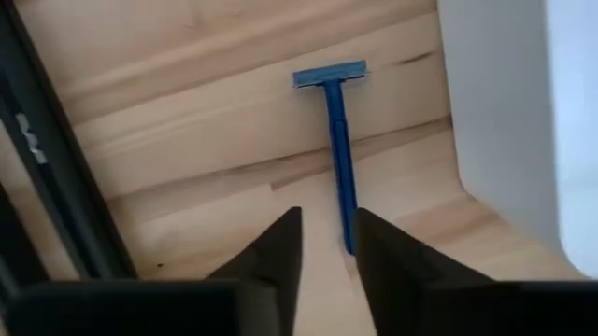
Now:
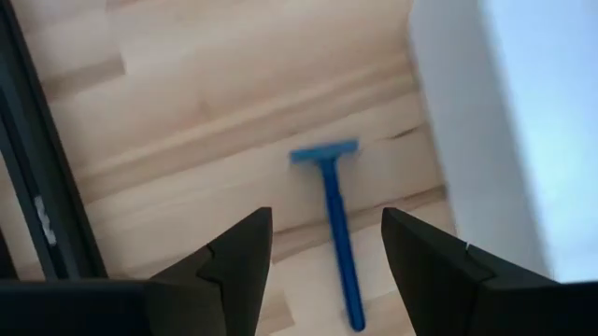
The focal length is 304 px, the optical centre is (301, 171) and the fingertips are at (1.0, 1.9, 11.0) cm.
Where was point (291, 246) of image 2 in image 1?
[291, 173]
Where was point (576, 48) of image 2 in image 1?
out of view
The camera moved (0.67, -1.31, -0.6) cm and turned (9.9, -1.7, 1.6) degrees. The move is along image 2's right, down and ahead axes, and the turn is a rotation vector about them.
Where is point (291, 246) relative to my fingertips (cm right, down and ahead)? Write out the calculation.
Match in image 1: (291, 173)
Lens distortion: small
Without the rotation = (291, 173) rotated by (-9.9, 1.7, -1.6) degrees = (301, 226)
Parallax in y = 226 - 246 = -20 px
Pixels from centre = 226 - 171 = 55 px
Depth = (focal length × move down - pixels from centre × move ahead) / parallax = (304 × (-1.31) - 55 × (-0.6)) / (-20) = (-398.24 - (-33)) / (-20) = -365.24 / (-20) = 18.3 cm
Right of the camera = (x - centre x) × depth / focal length = (291 - 301) × 18.3 / 304 = -0.6 cm
Down from the camera = (y - centre y) × depth / focal length = (246 - 171) × 18.3 / 304 = 4.5 cm
From the fingertips = (right, down, depth) - fingertips = (-0.6, 4.5, 18.3) - (1.0, 1.9, 11.0) = (-1.6, 2.6, 7.3) cm
Is that point where the fingertips would close? no
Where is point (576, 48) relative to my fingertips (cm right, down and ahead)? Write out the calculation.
Match in image 1: out of view, so can't triangulate
Depth ≈ 9.2 cm
Right of the camera ≈ 8.5 cm
Down from the camera ≈ -3.8 cm
From the fingertips = (right, down, depth) - fingertips = (8.5, -3.8, 9.2) - (1.0, 1.9, 11.0) = (7.5, -5.7, -1.8) cm
Is that point where the fingertips would close? no
